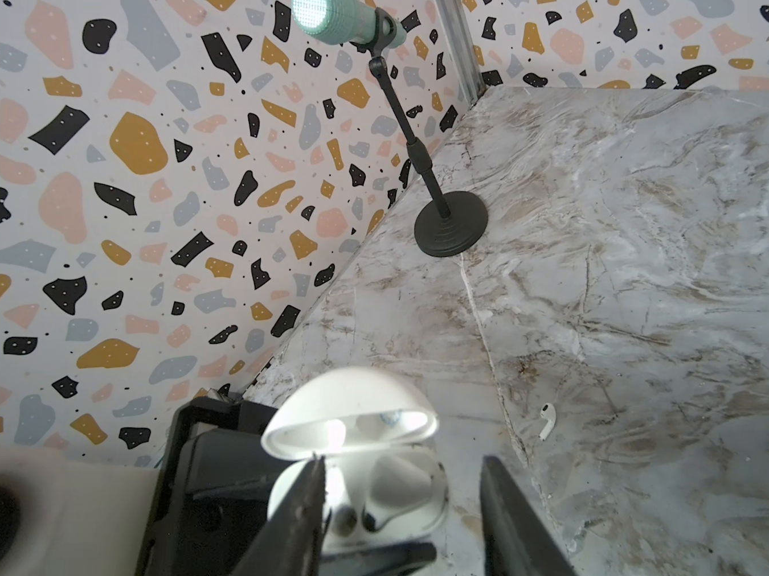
1. In this wrist photo, which way must the loose white earbud at 549,416 be shifted sideways to sit at the horizontal centre?
left
2. Determine whether a 30 cm forward translation of the gripper moves the fingertips beyond the point level with the loose white earbud at 549,416. Return a boolean.
true
